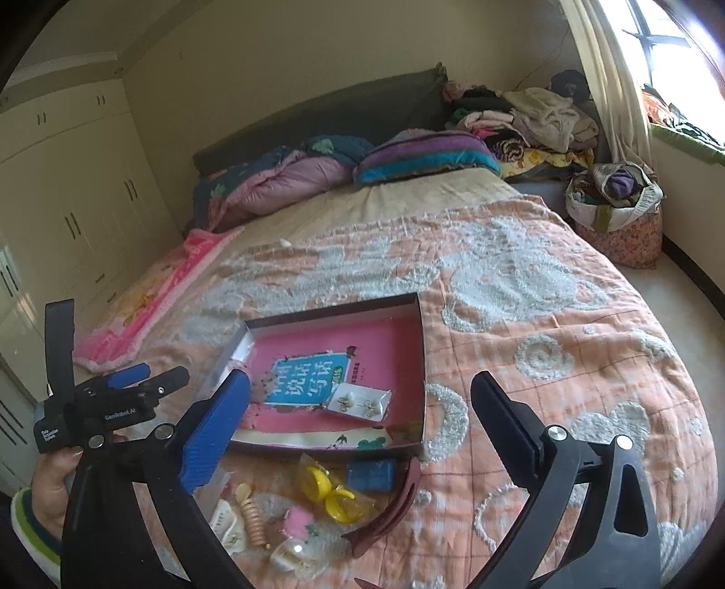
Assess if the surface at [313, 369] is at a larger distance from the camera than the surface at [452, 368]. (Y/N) Y
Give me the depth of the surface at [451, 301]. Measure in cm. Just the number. 39.3
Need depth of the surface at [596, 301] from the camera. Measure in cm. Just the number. 28.7
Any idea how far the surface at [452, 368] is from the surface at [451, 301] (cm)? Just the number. 12.3
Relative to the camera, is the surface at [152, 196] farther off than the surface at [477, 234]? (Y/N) Y
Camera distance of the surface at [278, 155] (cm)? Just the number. 131.7
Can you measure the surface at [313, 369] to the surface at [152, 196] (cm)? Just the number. 300.2
